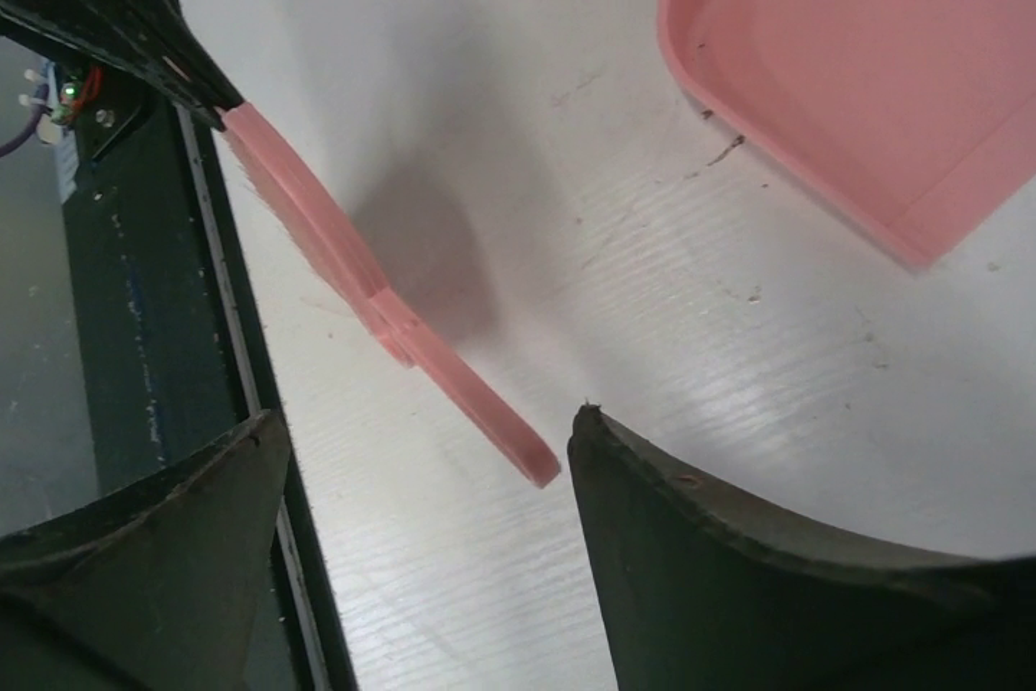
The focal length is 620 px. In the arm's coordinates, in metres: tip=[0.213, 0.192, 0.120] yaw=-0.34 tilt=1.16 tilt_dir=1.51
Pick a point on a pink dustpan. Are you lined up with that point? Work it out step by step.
Pink dustpan: pixel (882, 89)
Where the gripper would land if lowered vertically: (577, 443)
Gap right in the image: about 0.110 m
Gap up in the image: about 0.112 m
Image right, in the arm's axes = (cos(yaw), sin(yaw)) = (cos(-0.34), sin(-0.34)) = (0.943, -0.333)
Image up, in the arm's axes = (-sin(yaw), cos(yaw)) = (0.333, 0.943)
Move = gap right * image right + gap up * image up = 0.110 * (0.943, -0.333) + 0.112 * (0.333, 0.943) = (0.141, 0.069) m
Goal = tip + move = (0.213, 0.192) + (0.141, 0.069) = (0.354, 0.261) m
Distance to move = sqrt(0.141^2 + 0.069^2) = 0.157 m
Lined up (within 0.02 m)? 0.157 >= 0.02, so no
